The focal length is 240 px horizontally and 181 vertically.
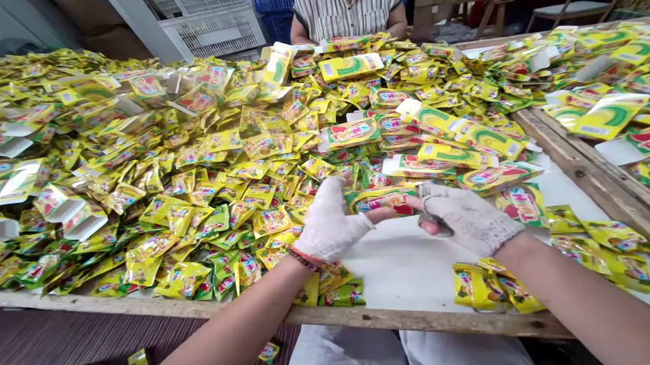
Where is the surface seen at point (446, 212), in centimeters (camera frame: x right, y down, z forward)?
(13.7, 4.5, 27.3)

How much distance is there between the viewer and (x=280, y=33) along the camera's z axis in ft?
6.407

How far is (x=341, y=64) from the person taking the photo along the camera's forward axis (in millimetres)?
471

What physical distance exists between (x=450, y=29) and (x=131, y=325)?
3930 millimetres

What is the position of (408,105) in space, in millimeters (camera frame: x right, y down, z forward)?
(159, -194, 446)

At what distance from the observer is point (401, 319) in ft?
0.874

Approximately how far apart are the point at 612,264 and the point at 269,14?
91.49 inches

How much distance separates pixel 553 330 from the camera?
238 mm

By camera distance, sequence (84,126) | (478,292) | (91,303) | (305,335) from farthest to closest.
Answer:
(84,126) → (305,335) → (91,303) → (478,292)

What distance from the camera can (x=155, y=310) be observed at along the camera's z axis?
12.84 inches

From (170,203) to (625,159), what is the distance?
77.0 centimetres

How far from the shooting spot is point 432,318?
0.263 meters

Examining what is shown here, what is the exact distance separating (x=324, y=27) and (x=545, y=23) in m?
2.150

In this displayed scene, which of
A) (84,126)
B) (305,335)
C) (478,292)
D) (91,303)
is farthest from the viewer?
(84,126)

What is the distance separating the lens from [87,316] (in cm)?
105.9

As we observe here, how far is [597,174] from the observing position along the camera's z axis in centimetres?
35.7

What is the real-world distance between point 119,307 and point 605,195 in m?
0.700

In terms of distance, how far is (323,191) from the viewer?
314 millimetres

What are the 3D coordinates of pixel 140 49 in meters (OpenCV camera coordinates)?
(-1.601, -1.538, 2.050)

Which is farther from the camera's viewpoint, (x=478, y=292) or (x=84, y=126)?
(x=84, y=126)

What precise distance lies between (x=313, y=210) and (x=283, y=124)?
277 mm

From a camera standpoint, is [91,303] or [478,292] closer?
[478,292]

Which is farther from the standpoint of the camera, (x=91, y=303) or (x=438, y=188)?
(x=91, y=303)
